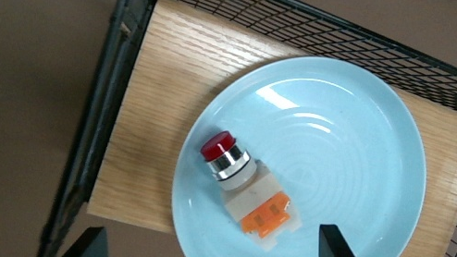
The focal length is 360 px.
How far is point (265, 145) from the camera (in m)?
0.255
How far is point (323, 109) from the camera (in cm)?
25.9
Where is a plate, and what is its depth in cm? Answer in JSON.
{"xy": [334, 133], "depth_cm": 26.4}
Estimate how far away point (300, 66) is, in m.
0.239
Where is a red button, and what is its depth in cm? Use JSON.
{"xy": [219, 144], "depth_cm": 22.3}
